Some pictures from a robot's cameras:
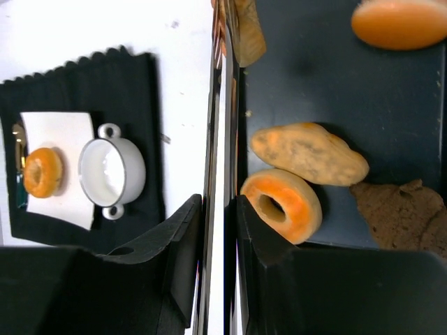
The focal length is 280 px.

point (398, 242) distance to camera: 9.6 inches
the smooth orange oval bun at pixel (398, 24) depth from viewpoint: 9.6 inches
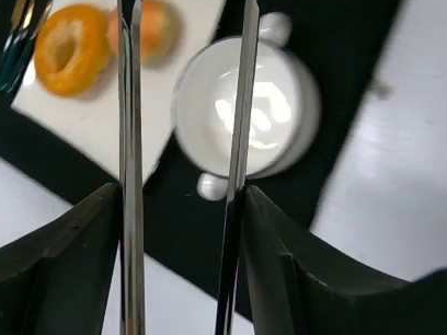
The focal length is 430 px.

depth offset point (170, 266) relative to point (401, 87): 3.3 inches
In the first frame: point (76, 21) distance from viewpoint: 19.5 inches
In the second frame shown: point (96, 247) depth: 4.5 inches
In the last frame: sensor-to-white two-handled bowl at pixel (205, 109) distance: 13.6 inches
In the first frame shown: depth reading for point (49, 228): 22.5 inches
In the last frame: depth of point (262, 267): 4.2 inches
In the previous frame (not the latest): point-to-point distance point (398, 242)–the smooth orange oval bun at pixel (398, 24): 7.7 inches
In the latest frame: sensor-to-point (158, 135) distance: 15.3 inches
